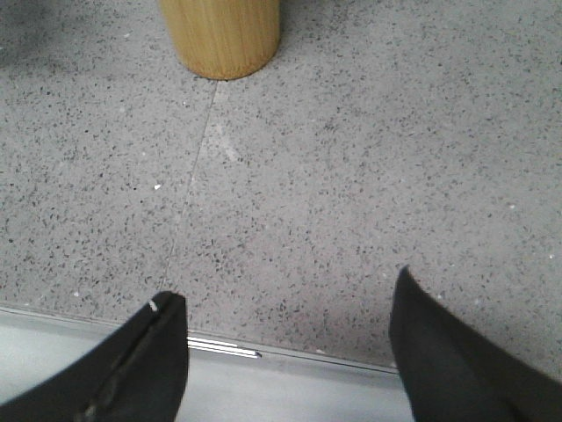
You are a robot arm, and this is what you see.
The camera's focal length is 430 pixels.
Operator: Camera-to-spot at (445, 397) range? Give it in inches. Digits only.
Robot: 3
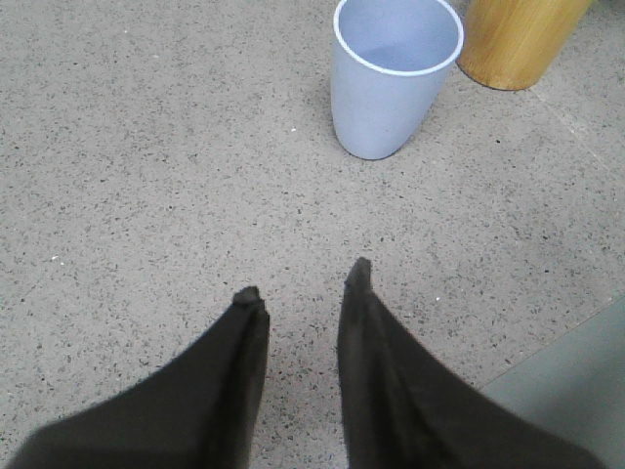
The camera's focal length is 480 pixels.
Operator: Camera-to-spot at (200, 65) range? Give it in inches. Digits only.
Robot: 16
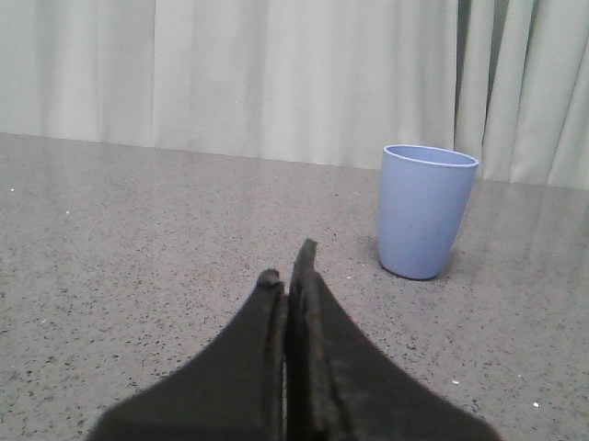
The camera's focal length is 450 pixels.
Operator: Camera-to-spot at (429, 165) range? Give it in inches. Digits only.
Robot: 14
